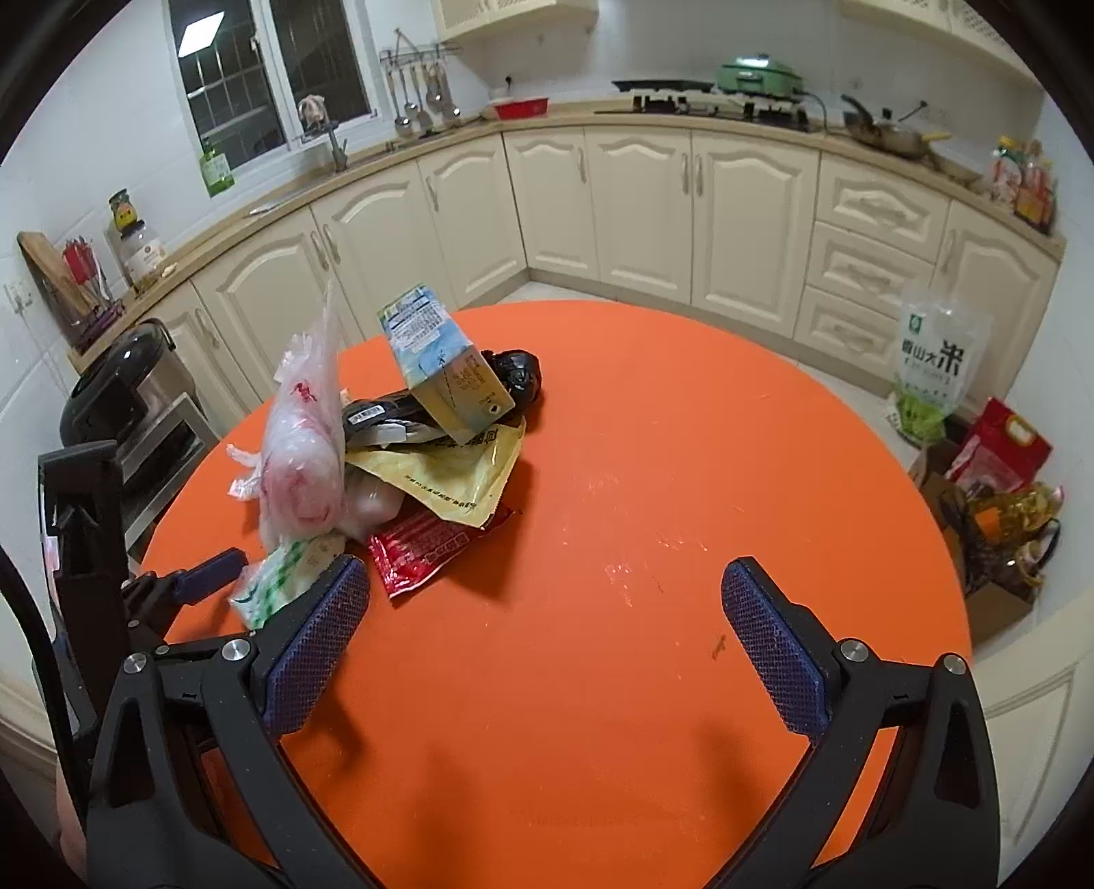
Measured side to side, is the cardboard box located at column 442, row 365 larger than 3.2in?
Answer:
No
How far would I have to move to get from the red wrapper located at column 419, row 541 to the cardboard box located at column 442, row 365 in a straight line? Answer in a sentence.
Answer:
The distance of the red wrapper located at column 419, row 541 from the cardboard box located at column 442, row 365 is about 3.6in.
